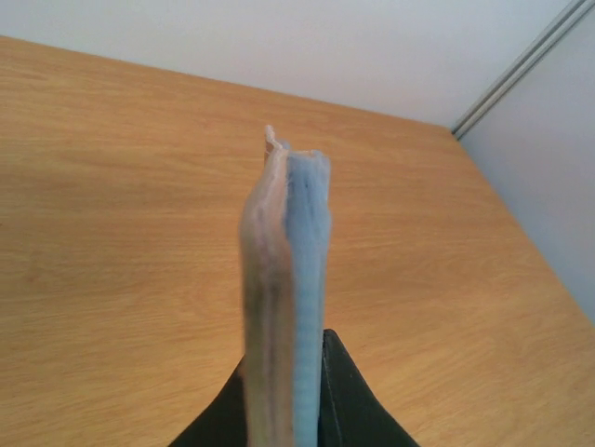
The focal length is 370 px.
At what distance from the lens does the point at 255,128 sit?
21.02 inches

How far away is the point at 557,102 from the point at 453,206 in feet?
1.009

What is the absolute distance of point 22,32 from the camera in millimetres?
436

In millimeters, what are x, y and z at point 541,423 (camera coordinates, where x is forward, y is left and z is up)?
(432, -296, -242)

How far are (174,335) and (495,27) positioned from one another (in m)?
0.739

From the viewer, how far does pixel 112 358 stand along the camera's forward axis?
280 millimetres

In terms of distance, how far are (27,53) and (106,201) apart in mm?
234

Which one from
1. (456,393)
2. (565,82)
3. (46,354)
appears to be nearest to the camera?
(46,354)

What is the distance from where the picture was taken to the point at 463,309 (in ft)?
1.619

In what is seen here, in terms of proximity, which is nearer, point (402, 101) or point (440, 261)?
point (440, 261)

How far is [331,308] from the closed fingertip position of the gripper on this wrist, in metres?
0.313

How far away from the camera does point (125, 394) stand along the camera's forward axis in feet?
0.886

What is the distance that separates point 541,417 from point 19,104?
0.695 meters

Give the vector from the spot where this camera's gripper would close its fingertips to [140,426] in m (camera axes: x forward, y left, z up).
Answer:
(0.167, 0.113, -0.115)

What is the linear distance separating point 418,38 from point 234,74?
1.069 ft

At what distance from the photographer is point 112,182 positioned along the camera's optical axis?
37.4cm

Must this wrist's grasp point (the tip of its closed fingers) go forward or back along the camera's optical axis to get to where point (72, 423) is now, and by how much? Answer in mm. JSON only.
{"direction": "forward", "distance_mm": 152}

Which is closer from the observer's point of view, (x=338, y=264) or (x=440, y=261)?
(x=338, y=264)

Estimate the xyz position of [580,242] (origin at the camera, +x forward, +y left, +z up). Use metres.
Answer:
(0.664, -0.527, -0.040)

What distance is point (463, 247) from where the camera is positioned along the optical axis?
0.585 meters

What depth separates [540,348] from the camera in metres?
0.516

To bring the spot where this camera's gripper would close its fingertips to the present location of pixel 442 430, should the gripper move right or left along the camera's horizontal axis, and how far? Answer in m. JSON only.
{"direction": "right", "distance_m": 0.151}

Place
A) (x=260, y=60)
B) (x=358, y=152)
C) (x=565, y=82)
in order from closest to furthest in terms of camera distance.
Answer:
(x=260, y=60)
(x=358, y=152)
(x=565, y=82)

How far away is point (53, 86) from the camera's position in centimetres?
41.6

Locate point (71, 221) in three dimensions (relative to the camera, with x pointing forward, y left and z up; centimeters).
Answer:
(33.0, 20.4, 0.0)

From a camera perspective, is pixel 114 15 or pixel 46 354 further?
pixel 114 15

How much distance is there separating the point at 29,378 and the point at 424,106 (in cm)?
78.9
